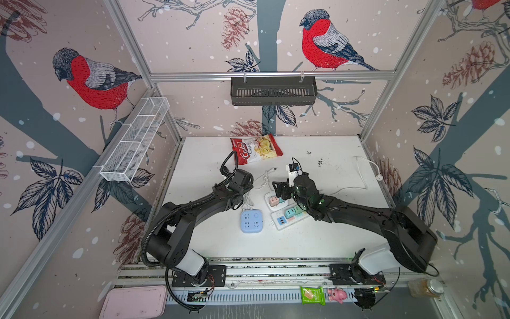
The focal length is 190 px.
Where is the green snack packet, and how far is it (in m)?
(309, 295), 0.695 m
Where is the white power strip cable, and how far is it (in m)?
(379, 177), 1.017 m
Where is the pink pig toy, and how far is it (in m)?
(340, 294), 0.685 m
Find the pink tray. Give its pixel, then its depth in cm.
(150, 298), 68.8 cm
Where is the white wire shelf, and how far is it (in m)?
(151, 113), 0.920 m
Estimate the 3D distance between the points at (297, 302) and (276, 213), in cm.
32.8
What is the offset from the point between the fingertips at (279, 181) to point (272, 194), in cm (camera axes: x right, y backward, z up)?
-2.9, -7.7, -7.5
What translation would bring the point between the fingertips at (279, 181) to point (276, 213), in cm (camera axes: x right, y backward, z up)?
-1.2, -1.7, -14.7
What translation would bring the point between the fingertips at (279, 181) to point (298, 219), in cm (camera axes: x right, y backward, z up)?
8.2, 0.0, -16.9
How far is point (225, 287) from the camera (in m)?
0.730
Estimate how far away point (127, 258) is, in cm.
80.7
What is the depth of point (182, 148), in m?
1.198
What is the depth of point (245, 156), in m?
1.082
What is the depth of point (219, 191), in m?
0.642
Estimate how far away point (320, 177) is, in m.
1.030
